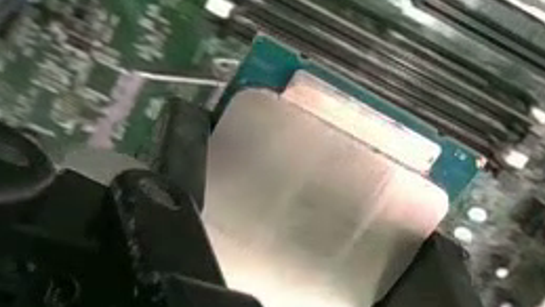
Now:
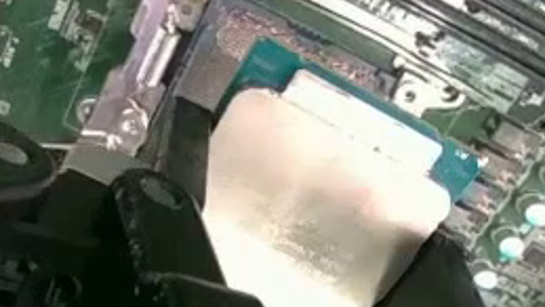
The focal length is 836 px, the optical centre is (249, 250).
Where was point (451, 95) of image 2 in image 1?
hidden
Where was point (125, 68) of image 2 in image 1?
hidden
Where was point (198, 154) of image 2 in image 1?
on the gripper
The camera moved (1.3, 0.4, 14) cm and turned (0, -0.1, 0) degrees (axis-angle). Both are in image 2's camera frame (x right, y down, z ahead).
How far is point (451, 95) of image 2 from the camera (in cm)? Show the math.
In image 1: hidden, so can't triangulate
Depth by eye ≈ 25.3 cm
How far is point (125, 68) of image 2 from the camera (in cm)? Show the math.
In image 1: hidden, so can't triangulate
Depth by eye ≈ 24.0 cm
